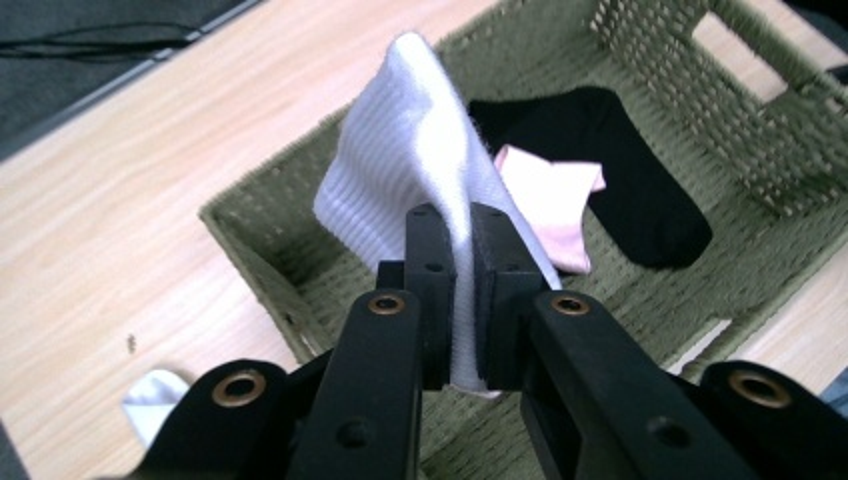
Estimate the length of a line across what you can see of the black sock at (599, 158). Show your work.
Physical size ≈ 20.0 cm
Edge pixels: (524, 101), (706, 241)
Size in the image = √((706 − 524)² + (241 − 101)²) = 230 px
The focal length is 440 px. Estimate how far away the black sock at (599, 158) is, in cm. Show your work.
Distance from the camera = focal length × physical size / size in the image = 440 × 20.0 / 230 = 38.3 cm
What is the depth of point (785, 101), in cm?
31.4
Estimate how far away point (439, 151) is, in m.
0.113
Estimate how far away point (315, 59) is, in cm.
42.6
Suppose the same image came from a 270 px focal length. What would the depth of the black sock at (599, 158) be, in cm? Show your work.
Distance from the camera = focal length × physical size / size in the image = 270 × 20.0 / 230 = 23.5 cm
